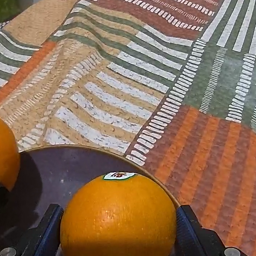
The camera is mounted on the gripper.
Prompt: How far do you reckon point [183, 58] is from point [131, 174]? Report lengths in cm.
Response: 22.3 cm or so.

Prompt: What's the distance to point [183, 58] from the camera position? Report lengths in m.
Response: Estimated at 0.282 m.

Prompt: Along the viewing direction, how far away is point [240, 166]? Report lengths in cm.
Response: Roughly 17.8 cm from the viewpoint.

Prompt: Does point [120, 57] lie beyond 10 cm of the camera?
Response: Yes.

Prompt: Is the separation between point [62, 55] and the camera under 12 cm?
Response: No.

